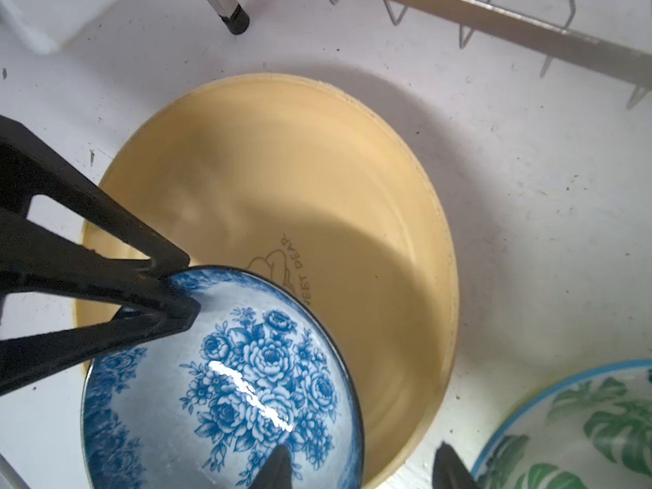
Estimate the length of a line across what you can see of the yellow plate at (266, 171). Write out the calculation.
True span ≈ 17.9 cm
Edge pixels: (190, 92), (445, 389)
Span in pixels = √((445 − 190)² + (389 − 92)²) = 391 px
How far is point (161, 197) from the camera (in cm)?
19.6
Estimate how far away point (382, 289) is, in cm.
17.4
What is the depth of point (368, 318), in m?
0.17
